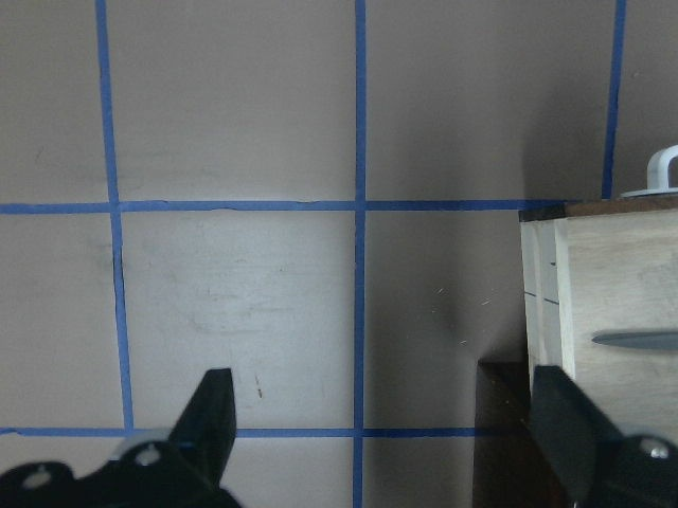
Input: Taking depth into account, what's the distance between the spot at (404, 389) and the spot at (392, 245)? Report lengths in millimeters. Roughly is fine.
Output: 148 millimetres.
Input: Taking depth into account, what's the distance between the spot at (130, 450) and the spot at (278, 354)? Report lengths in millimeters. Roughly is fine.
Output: 404 millimetres.
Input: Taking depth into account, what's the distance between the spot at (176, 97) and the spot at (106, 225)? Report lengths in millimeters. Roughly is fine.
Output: 143 millimetres.
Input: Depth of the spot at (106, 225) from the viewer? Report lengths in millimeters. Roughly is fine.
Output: 484 millimetres.
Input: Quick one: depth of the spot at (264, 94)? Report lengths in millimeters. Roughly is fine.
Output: 477 millimetres.
